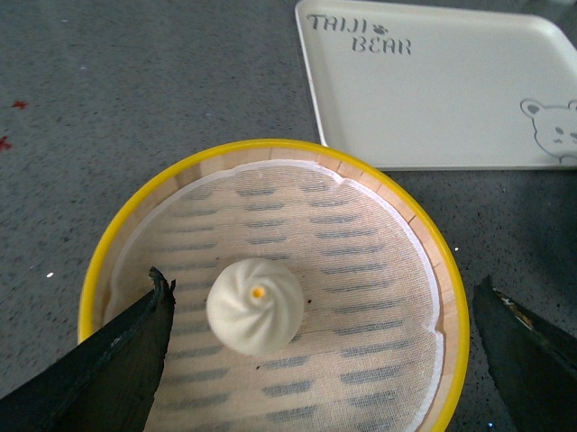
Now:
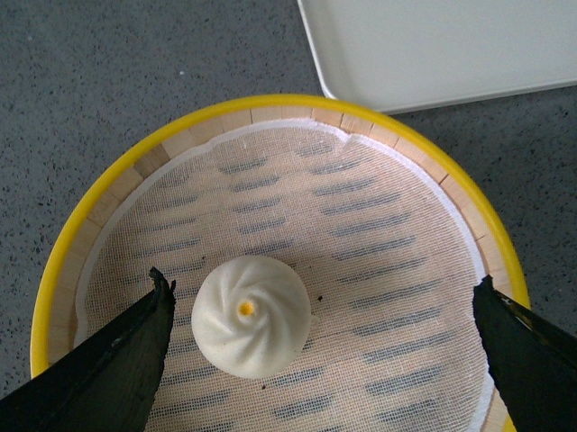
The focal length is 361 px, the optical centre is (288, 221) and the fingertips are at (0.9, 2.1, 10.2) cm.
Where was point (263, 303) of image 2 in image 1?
[271, 291]
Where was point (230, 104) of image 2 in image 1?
[257, 141]
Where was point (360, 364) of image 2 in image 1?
[337, 357]
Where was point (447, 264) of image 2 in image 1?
[410, 286]
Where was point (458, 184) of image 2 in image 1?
[422, 223]
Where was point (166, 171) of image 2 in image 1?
[195, 186]
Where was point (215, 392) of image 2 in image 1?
[216, 369]
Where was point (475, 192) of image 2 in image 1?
[434, 229]
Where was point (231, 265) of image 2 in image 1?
[245, 262]
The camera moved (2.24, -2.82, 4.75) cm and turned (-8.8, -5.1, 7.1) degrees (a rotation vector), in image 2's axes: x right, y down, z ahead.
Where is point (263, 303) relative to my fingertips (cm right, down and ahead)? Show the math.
Same point in image 1: (271, 291)
Lens distortion: small
Without the rotation = (271, 291) rotated by (8.8, 5.1, -7.1) degrees = (308, 234)
Disparity in y = 234 - 303 = -69 px
Pixels from centre = 234 - 221 = 13 px
Depth = (focal length * move down - pixels from centre * move ahead) / disparity = (361 * (-2.82) - 13 * 4.75) / (-69) = (-1018.02 - 61.75) / (-69) = -1079.77 / (-69) = 15.6 cm
Right of the camera = (x - centre x) * depth / focal length = (263 - 288) * 15.6 / 361 = -1.1 cm
Down from the camera = (y - centre y) * depth / focal length = (303 - 221) * 15.6 / 361 = 3.5 cm
From the fingertips = (right, down, depth) - fingertips = (-1.1, 3.5, 15.6) - (0.9, 2.1, 10.2) = (-2.0, 1.4, 5.4) cm
Would the fingertips close on that exact spot? no
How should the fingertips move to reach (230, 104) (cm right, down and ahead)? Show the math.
Same point in image 1: (257, 141)
Lens distortion: small
Without the rotation = (257, 141) rotated by (8.8, 5.1, -7.1) degrees = (275, 84)
Disparity in x = 275 - 230 = 45 px
Pixels from centre = 275 - 288 = -13 px
Depth = (focal length * move right - pixels from centre * move ahead) / disparity = (361 * 2.24 - (-13) * 4.75) / 45 = (808.64 - (-61.75)) / 45 = 870.39 / 45 = 19.3 cm
Right of the camera = (x - centre x) * depth / focal length = (230 - 288) * 19.3 / 361 = -3.1 cm
Down from the camera = (y - centre y) * depth / focal length = (104 - 221) * 19.3 / 361 = -6.3 cm
From the fingertips = (right, down, depth) - fingertips = (-3.1, -6.3, 19.3) - (0.9, 2.1, 10.2) = (-4.0, -8.4, 9.1) cm
Would the fingertips close on that exact spot? no
